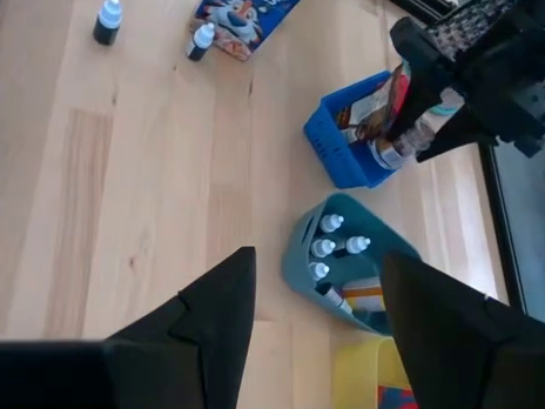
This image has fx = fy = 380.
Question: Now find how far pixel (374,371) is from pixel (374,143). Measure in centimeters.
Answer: 23.8 cm

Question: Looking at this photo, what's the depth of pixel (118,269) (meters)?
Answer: 0.312 m

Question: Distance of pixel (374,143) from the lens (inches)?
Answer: 16.9 in

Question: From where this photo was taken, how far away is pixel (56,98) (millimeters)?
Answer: 323 mm

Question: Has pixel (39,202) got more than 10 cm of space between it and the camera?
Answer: yes

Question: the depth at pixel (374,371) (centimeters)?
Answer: 34.4 cm

